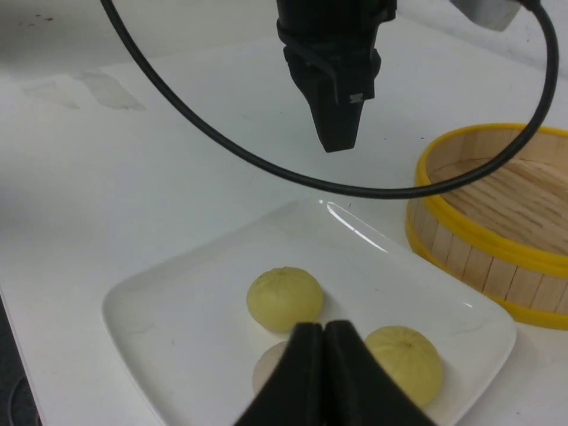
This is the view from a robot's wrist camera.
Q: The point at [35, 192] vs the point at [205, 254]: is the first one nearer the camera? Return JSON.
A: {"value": false}
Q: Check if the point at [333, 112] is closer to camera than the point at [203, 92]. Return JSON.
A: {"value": true}
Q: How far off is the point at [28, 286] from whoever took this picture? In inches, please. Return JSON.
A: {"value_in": 17.3}
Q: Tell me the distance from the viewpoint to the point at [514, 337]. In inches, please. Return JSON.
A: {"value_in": 14.4}
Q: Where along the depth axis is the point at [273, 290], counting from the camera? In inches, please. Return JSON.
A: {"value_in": 14.9}
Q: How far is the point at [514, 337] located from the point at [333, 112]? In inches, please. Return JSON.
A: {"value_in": 7.8}
